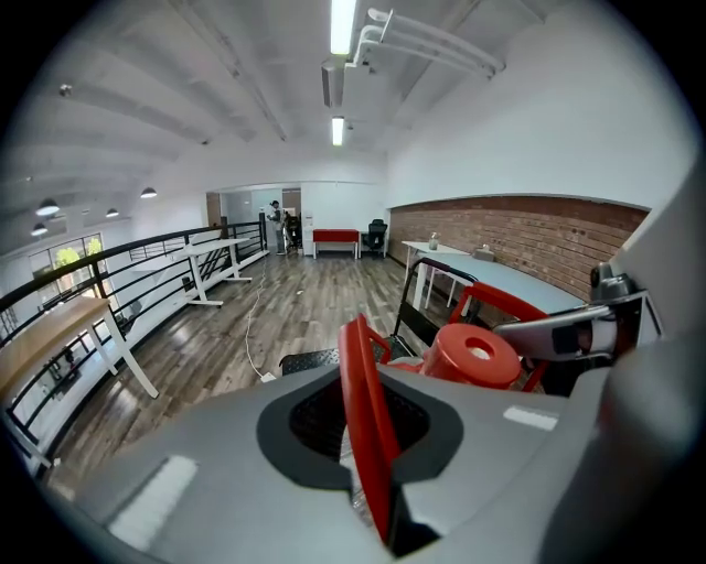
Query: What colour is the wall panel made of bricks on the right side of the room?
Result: The brick section is reddish-brown.
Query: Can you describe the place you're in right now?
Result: I'm in a long upper-level room with a wood-look floor, white walls and bright strip lights on the ceiling. A black railing and several tables run along the left side, with more tables by the wall on the right. A person is standing near the far end.
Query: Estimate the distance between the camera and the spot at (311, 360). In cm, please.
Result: 64 cm.
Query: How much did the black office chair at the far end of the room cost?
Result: I can't tell its price.
